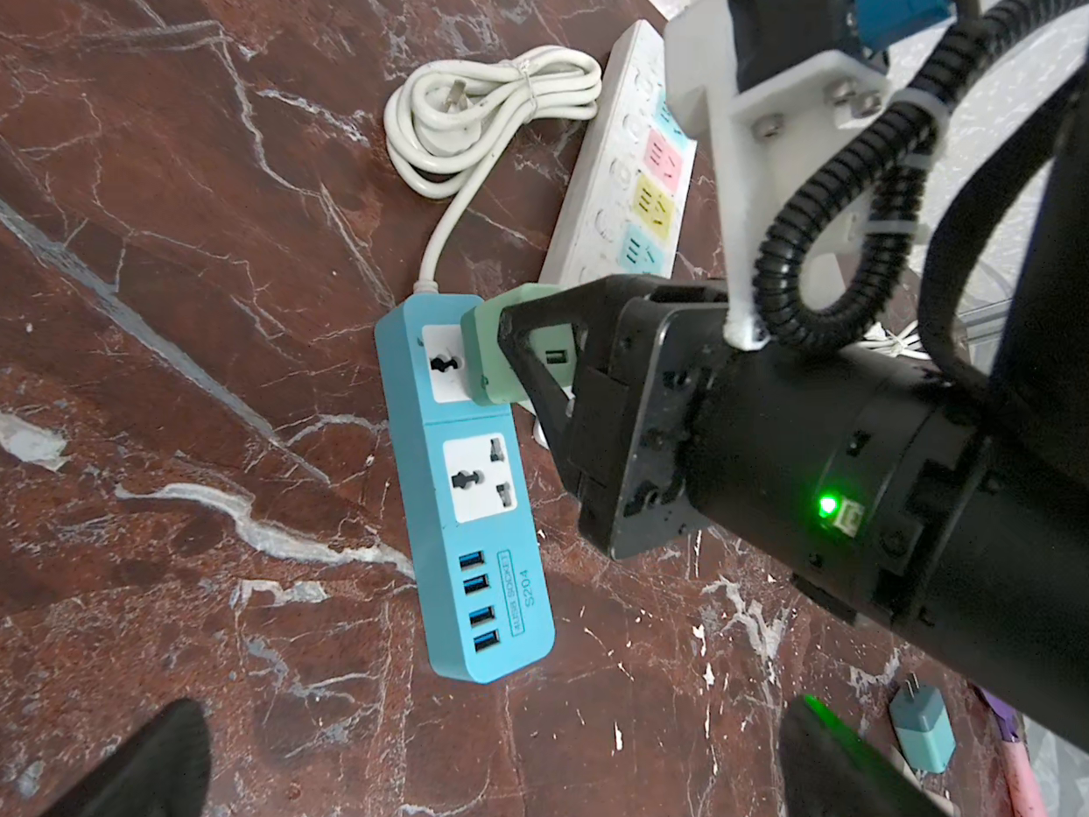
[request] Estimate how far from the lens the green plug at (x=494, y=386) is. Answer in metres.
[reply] 0.260
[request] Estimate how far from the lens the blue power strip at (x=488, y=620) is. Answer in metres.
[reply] 0.250
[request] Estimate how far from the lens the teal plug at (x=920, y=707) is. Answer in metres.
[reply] 0.456
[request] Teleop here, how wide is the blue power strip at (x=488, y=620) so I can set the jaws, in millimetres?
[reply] 56
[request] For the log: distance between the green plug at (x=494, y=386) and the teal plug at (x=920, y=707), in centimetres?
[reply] 44.7
